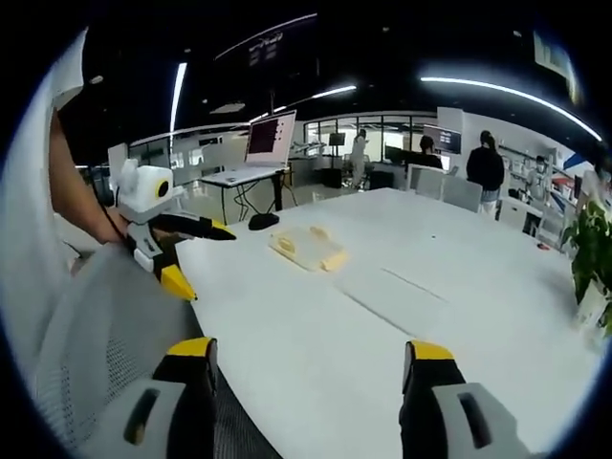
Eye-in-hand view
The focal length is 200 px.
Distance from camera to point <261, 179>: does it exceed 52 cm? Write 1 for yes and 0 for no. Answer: 1
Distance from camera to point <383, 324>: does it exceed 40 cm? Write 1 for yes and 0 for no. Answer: 0
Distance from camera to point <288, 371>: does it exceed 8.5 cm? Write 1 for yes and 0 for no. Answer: 1
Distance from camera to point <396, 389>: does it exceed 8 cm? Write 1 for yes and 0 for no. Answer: 1
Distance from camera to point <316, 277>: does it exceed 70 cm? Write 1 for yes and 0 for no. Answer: 0
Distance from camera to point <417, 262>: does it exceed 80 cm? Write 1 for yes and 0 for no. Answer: 0
